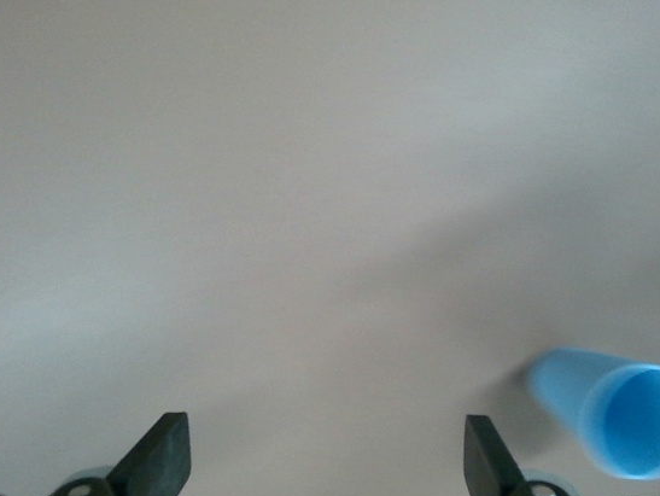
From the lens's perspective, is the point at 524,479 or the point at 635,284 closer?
the point at 524,479

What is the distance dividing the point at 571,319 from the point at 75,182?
0.432 m

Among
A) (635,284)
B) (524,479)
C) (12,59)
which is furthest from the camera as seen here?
(635,284)

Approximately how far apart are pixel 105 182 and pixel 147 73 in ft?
0.301

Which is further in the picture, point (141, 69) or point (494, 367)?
point (494, 367)

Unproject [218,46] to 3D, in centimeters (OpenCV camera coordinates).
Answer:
(-8.7, -15.9, 38.0)

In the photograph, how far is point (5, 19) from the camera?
1.210 ft

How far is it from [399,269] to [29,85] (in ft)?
1.055

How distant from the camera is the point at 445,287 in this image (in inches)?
15.66

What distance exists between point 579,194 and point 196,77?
0.339m

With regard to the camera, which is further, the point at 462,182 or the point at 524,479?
the point at 462,182

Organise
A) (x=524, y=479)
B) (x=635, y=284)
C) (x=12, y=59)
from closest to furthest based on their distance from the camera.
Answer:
(x=524, y=479), (x=12, y=59), (x=635, y=284)

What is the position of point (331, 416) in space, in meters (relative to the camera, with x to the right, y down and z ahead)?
(0.001, 0.144, 0.394)

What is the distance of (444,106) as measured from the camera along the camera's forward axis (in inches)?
15.49

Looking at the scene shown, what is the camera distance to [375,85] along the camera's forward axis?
38.9 centimetres

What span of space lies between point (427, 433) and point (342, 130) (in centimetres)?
27.0

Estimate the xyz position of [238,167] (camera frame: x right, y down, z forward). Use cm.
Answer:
(-7.3, -6.5, 38.3)

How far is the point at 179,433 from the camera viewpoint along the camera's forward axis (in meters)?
0.146

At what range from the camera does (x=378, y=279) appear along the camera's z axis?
39.3 cm

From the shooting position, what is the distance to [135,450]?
0.127m

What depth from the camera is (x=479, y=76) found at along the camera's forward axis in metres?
0.395

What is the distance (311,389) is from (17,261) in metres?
0.252

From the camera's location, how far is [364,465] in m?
0.397
